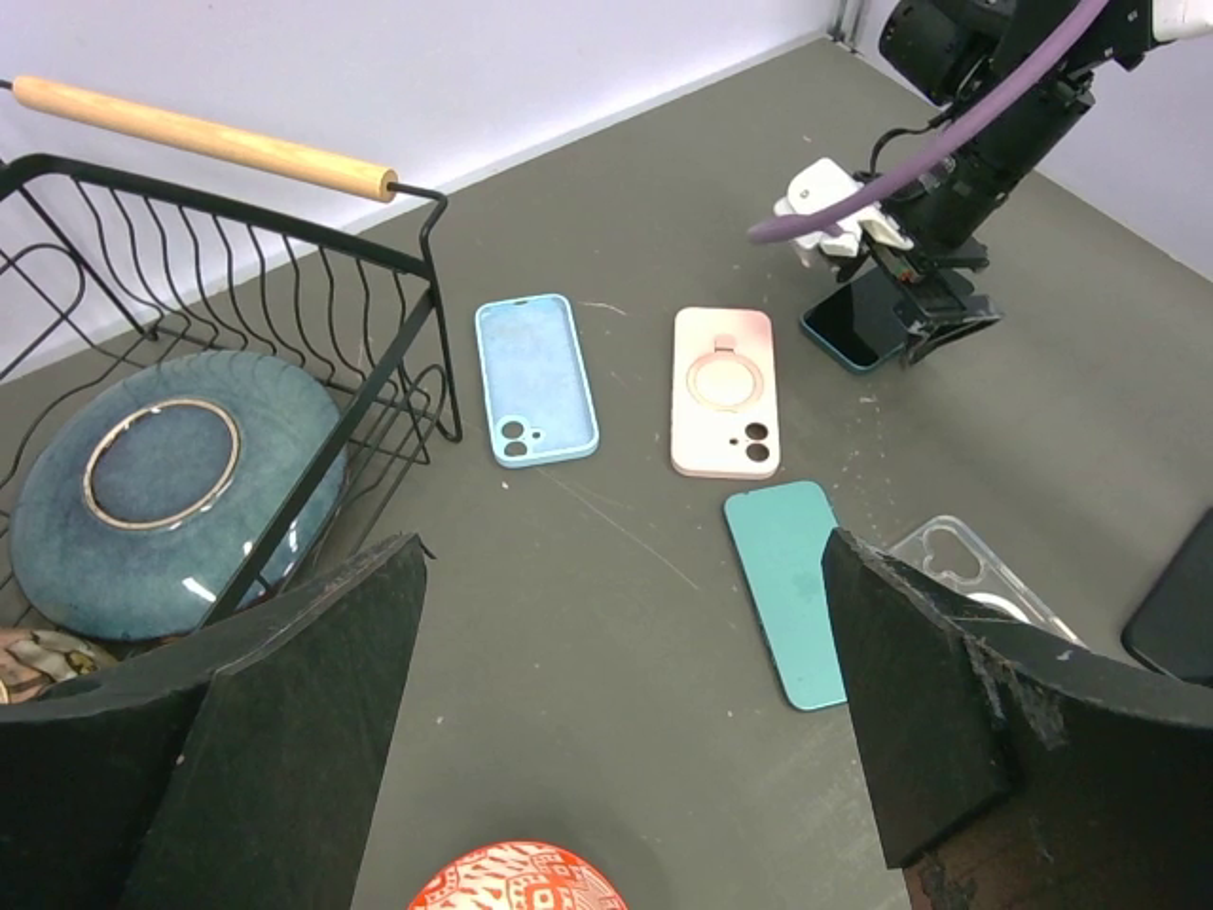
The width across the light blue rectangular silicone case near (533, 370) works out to 75 mm.
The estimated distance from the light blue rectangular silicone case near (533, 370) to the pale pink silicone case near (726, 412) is 150 mm.
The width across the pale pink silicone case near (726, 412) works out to 75 mm.
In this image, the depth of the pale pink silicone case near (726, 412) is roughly 535 mm.
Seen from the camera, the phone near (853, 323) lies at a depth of 584 mm.
